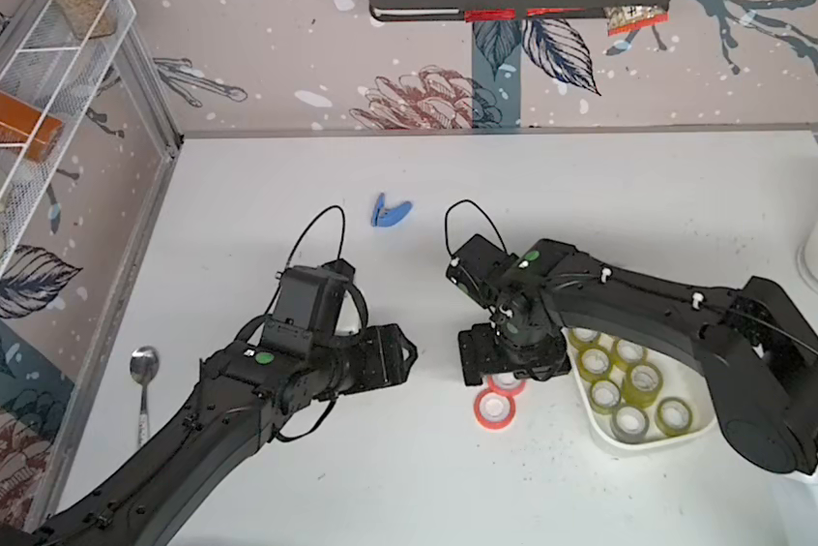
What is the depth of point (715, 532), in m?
0.830
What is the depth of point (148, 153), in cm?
122.9
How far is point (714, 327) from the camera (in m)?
0.545
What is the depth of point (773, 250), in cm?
107.4
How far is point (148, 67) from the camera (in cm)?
115.9
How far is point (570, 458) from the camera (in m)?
0.872
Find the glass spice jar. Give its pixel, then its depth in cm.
(85, 3), 86.7 cm
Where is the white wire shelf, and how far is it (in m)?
(76, 25), 0.882 m
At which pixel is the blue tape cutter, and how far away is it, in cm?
(384, 216), 109.4 cm
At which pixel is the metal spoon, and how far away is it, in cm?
(145, 361), 93.3 cm
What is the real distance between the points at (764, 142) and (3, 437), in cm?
120.1
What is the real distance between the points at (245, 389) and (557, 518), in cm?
44.1
